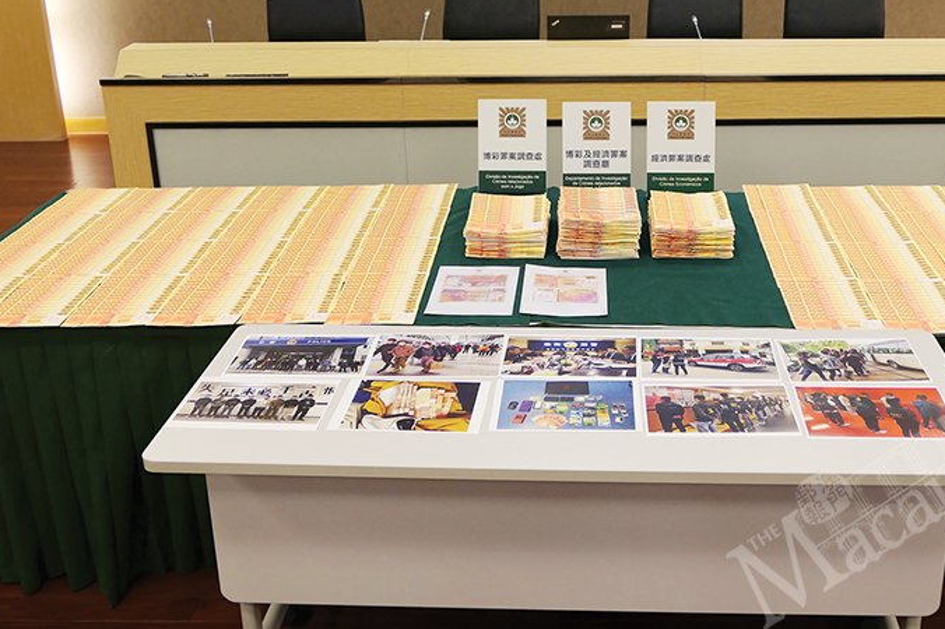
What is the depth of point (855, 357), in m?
2.373
